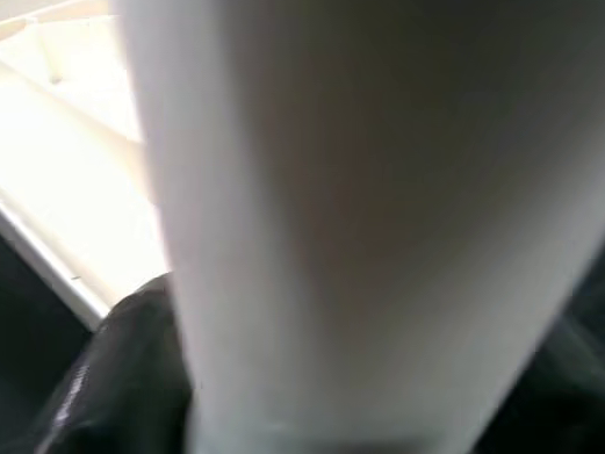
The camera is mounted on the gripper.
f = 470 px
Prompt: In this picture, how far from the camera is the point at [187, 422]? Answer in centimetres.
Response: About 6.5 cm.

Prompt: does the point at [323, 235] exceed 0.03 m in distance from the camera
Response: Yes.

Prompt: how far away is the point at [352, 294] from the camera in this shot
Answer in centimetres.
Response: About 5.8 cm.

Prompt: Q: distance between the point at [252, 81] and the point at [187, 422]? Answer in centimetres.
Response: About 4.6 cm.

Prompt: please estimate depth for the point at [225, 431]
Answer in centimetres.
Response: About 6.2 cm.

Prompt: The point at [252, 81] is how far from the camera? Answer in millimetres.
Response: About 48 mm.

